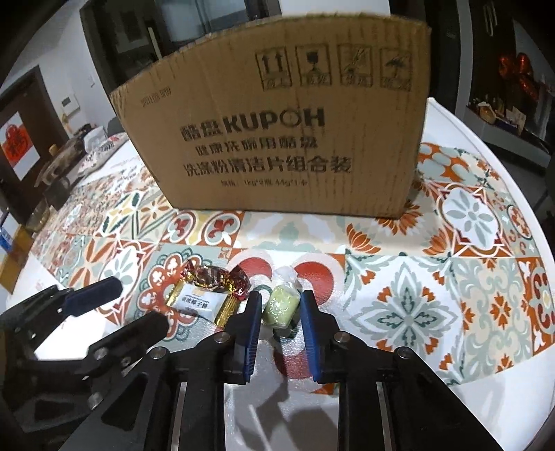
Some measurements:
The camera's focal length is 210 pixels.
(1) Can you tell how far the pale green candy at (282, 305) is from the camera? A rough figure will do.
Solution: Approx. 120 mm
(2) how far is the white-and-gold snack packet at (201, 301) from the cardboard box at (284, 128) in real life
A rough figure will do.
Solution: Approx. 127 mm
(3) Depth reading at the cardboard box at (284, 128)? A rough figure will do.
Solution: Approx. 119 mm
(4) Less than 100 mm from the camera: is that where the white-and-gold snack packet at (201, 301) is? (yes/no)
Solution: No
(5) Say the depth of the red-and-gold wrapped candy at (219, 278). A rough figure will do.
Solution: Approx. 145 mm
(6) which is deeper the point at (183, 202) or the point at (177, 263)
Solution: The point at (183, 202)
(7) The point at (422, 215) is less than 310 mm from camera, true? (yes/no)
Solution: Yes
